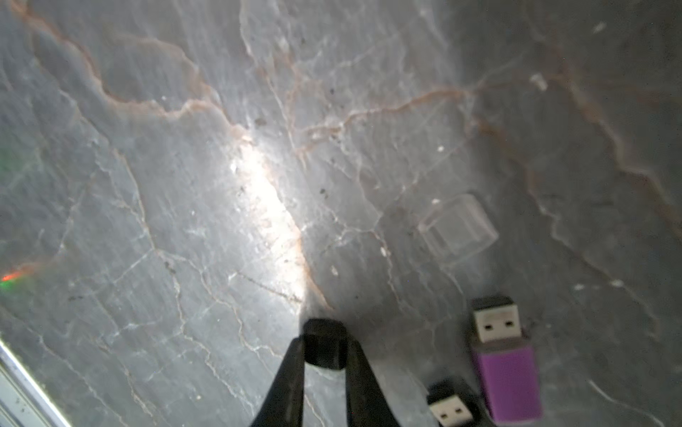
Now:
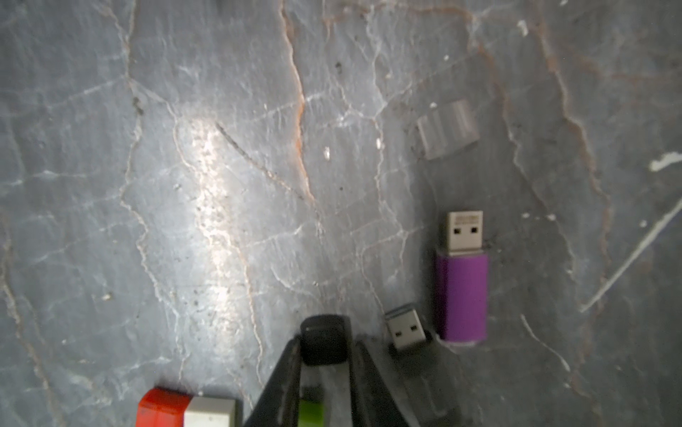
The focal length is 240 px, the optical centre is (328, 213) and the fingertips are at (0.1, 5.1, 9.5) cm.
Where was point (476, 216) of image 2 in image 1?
[509, 311]
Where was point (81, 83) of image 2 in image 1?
[126, 260]
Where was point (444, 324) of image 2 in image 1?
[490, 407]
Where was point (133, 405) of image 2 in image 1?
out of view
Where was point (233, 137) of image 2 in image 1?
[248, 275]
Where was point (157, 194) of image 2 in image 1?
[207, 326]
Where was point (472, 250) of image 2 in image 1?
[510, 340]
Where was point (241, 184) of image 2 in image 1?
[268, 309]
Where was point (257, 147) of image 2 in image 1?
[271, 278]
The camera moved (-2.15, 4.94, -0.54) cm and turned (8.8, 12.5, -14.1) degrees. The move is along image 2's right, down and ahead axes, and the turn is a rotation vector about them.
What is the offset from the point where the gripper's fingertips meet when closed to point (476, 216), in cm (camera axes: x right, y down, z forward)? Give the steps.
Same point in image 1: (509, 311)
Lens distortion: small
Corrected for the turn = (509, 311) rotated by (-8.8, -12.5, 14.1) degrees = (418, 377)
Disparity in y = 377 - 216 = 161 px
Pixels from centre = 377 - 213 = 164 px
Depth = (focal length * move down - pixels from centre * move ahead) / disparity = (240 * 4.94 - 164 * (-0.54)) / 161 = (1185.6 - (-88.56)) / 161 = 1274.16 / 161 = 7.9 cm
Right of the camera = (x - centre x) * depth / focal length = (476 - 328) * 7.9 / 240 = 4.9 cm
Down from the camera = (y - centre y) * depth / focal length = (216 - 213) * 7.9 / 240 = 0.1 cm
Offset = (right, down, depth) - fingertips = (4.9, 0.1, 7.9) - (0.1, 5.1, 9.5) = (4.8, -5.0, -1.6) cm
Between the fingers? no
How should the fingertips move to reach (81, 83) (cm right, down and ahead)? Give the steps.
Same point in image 1: (126, 260)
Lens distortion: small
Corrected for the turn = (126, 260) rotated by (-8.8, -12.5, 14.1) degrees = (-8, 243)
Disparity in y = 243 - 83 = 160 px
Pixels from centre = 243 - 213 = 30 px
Depth = (focal length * move down - pixels from centre * move ahead) / disparity = (240 * 4.94 - 30 * (-0.54)) / 160 = (1185.6 - (-16.2)) / 160 = 1201.8 / 160 = 7.5 cm
Right of the camera: about -7.7 cm
Down from the camera: about -3.9 cm
Offset = (right, down, depth) - fingertips = (-7.7, -3.9, 7.5) - (0.1, 5.1, 9.5) = (-7.8, -9.0, -2.0) cm
Between the fingers? no
